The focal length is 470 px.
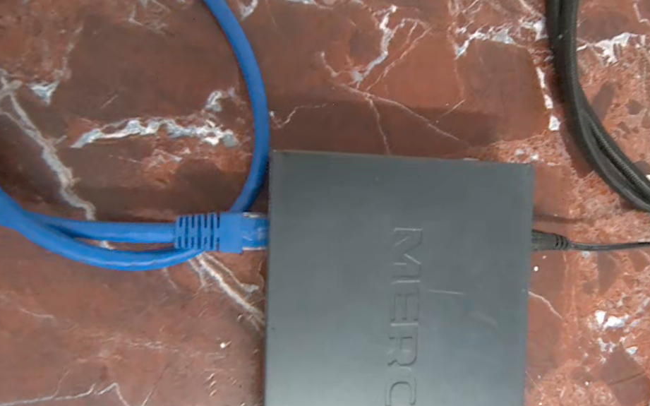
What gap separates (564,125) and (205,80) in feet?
0.518

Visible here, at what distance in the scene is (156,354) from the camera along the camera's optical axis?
0.181m

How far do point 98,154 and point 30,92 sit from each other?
29 mm

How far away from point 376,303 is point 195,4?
122 mm

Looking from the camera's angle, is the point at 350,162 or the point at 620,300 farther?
the point at 620,300

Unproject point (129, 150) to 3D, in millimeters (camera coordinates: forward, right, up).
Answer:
(175, -70, 18)

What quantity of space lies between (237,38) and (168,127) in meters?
0.040

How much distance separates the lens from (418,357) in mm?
178

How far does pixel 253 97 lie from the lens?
0.179m

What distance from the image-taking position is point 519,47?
20.5 centimetres

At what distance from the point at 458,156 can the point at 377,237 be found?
2.28 inches

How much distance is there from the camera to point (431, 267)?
0.176m

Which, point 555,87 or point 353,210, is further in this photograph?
point 555,87

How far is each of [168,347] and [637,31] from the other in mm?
246

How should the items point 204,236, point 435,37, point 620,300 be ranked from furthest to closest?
point 620,300 → point 435,37 → point 204,236

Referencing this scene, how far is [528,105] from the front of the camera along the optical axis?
0.681 feet

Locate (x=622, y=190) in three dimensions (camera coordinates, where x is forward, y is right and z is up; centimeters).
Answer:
(21.2, 13.7, 0.5)

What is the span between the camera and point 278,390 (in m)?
0.167

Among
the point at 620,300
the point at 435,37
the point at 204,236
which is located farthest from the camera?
the point at 620,300

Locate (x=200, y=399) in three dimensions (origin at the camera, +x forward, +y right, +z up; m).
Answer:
(0.186, -0.047, -0.070)

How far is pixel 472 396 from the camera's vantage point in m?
0.183

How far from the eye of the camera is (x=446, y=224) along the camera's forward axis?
17.6 cm

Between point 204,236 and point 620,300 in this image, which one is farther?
point 620,300
